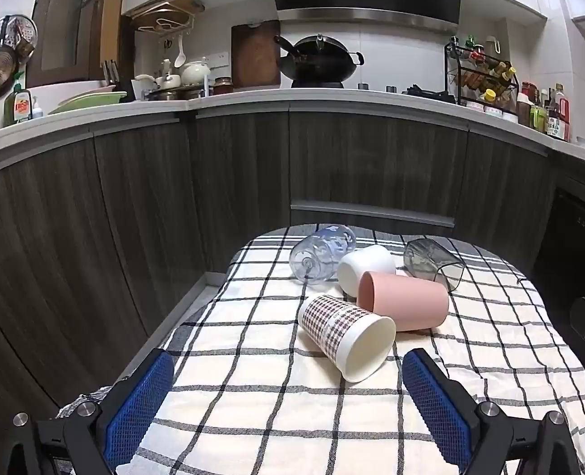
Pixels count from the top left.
How far into the scene is the pink cup at [403, 299], counting from the camera? 28.8 cm
How far into the scene is the checked cloth at [273, 417], counting from the camera? 21.1 cm
How far into the scene is the houndstooth paper cup at [345, 335], counting from the camera? 23.6 cm
How far into the scene is the spot at pixel [392, 300], counting from the camera? 28.5 cm
How far into the scene is the spot at pixel [417, 137], counting from the camera? 78.2 cm
How far into the scene is the worktop at [336, 97], counting from the camera? 77.1 cm
